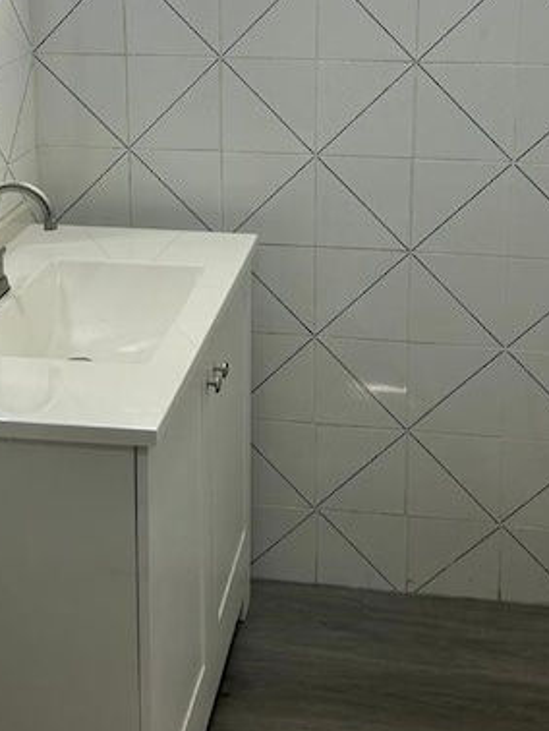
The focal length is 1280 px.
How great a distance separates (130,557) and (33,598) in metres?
0.16

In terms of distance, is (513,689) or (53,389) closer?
(53,389)

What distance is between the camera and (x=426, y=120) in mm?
2608

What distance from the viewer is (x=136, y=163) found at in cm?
274

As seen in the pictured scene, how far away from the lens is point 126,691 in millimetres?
1933

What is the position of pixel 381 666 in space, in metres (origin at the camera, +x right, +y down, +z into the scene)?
(0.22, 0.61, 2.74)

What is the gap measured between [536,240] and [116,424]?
4.00 feet

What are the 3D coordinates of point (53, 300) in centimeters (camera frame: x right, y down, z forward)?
(-42, -12, 245)

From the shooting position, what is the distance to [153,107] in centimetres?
269

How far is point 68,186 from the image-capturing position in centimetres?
279

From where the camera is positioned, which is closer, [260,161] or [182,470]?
[182,470]

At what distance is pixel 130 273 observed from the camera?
248 centimetres

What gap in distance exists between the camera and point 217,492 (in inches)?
95.5

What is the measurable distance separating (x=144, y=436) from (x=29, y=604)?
33 cm

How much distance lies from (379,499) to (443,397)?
283 mm

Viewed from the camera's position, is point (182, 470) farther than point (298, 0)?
No

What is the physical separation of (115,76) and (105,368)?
930mm

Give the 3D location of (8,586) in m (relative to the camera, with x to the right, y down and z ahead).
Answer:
(-0.39, 0.32, 1.91)

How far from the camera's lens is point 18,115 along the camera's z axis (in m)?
2.63

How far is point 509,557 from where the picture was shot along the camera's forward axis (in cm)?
293

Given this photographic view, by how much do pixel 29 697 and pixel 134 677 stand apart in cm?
16
